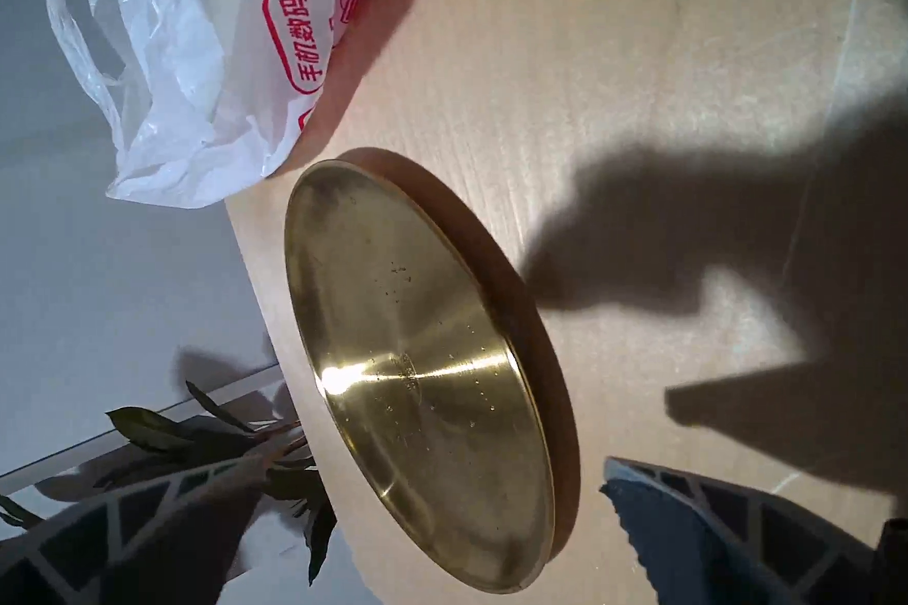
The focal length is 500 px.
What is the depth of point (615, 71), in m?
0.11
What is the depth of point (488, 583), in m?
0.24
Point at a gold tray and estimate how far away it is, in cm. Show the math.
Position in the image: (418, 369)
Endpoints: (307, 170), (532, 580)
Size in pixels = √((532 − 307)² + (580 − 170)²) = 468 px
True size ≈ 20.8 cm
Distance from the camera = focal length × true size / size in pixels = 500 × 20.8 / 468 = 22.2 cm
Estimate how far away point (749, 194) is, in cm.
10.0
